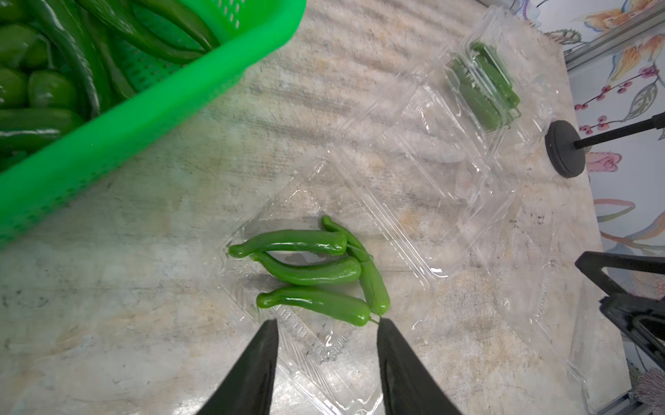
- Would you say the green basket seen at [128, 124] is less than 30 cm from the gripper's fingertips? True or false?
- True.
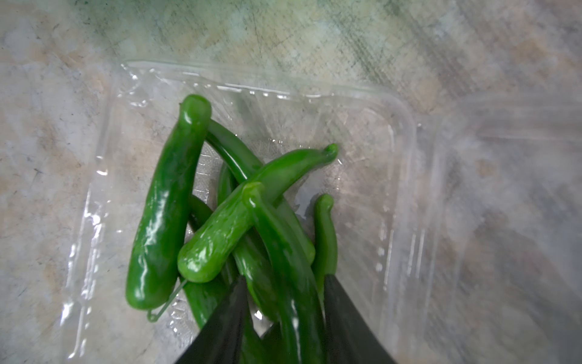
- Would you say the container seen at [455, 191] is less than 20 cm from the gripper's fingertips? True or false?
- True.
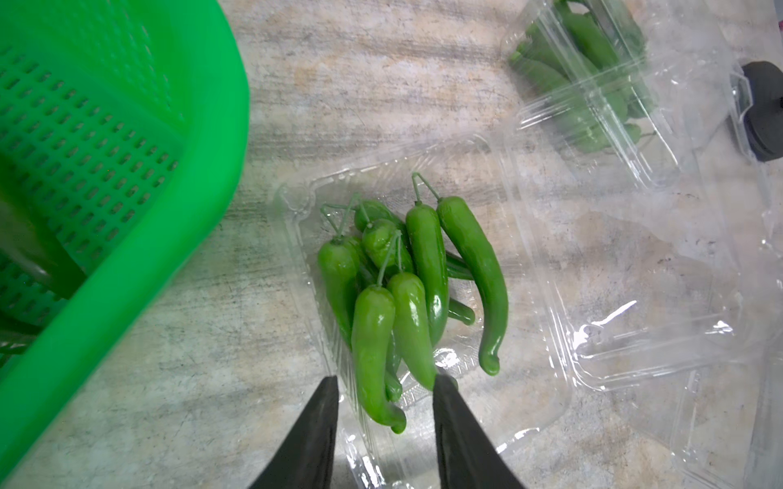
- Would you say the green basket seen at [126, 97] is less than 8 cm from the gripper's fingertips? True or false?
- False.
